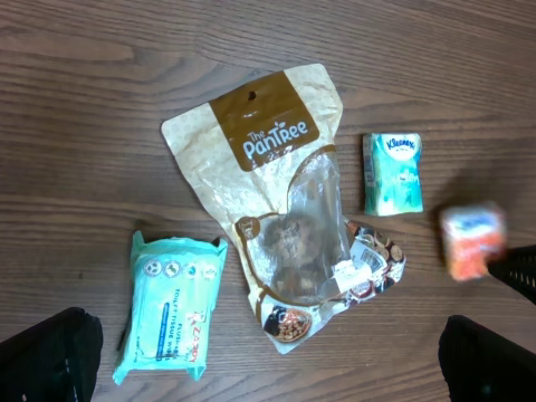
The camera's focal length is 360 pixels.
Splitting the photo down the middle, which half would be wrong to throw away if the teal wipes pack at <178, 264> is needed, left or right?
Left.
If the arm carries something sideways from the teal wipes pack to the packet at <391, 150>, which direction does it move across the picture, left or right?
Right.
